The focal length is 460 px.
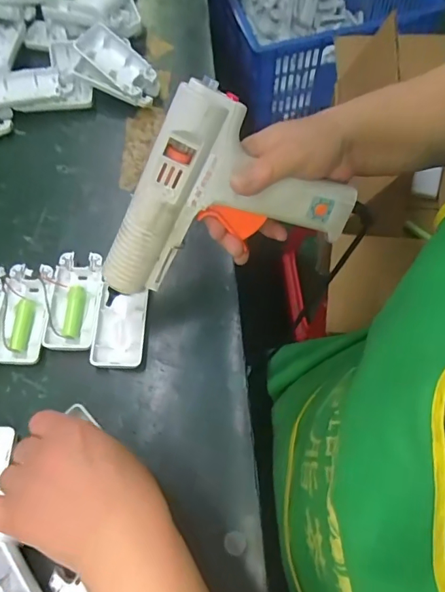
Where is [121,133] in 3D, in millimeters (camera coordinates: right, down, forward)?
(-118, -190, 533)

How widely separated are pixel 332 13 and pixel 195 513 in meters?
1.62

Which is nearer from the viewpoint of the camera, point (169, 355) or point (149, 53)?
point (169, 355)

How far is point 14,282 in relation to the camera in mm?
441

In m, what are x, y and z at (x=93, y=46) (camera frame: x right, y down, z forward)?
(-0.153, -0.297, 0.542)

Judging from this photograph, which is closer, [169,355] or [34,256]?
[169,355]

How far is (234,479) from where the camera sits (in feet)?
1.24

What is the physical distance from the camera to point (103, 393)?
40.3cm

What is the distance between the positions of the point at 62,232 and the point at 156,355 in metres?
0.17

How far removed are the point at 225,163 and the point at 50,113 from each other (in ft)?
1.01

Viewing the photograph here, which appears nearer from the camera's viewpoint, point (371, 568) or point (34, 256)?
point (371, 568)

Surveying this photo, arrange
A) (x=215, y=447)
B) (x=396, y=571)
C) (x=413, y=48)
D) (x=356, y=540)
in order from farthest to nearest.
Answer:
(x=413, y=48)
(x=215, y=447)
(x=356, y=540)
(x=396, y=571)

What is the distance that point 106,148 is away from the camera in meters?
0.52

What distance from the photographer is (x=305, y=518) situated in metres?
0.36

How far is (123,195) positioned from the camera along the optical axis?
1.625 feet

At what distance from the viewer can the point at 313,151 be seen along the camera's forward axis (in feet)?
1.07

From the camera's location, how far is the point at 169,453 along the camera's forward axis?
387 mm

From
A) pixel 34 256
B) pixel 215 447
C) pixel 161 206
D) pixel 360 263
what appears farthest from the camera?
pixel 360 263

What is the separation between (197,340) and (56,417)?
0.475ft

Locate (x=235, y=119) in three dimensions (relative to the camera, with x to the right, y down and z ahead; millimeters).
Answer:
(9, -126, 325)

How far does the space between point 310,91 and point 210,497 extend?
115.1cm

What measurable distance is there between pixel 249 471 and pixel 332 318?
0.29 metres

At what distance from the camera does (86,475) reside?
284 mm
